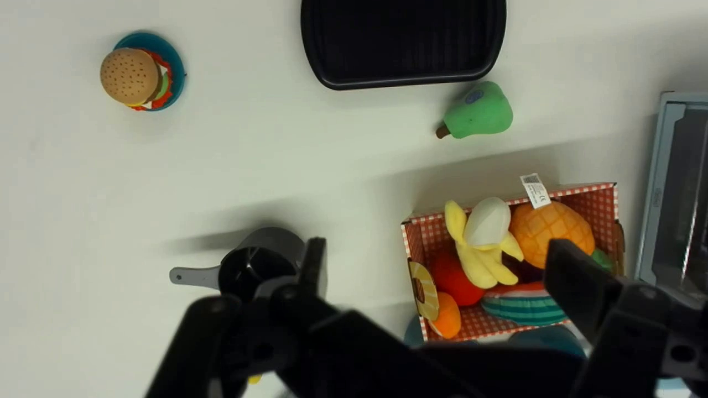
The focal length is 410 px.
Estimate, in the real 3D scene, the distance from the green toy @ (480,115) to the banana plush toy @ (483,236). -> approximately 15.7cm
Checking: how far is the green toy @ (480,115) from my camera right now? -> approximately 51.6cm
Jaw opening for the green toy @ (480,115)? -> approximately 5.5cm
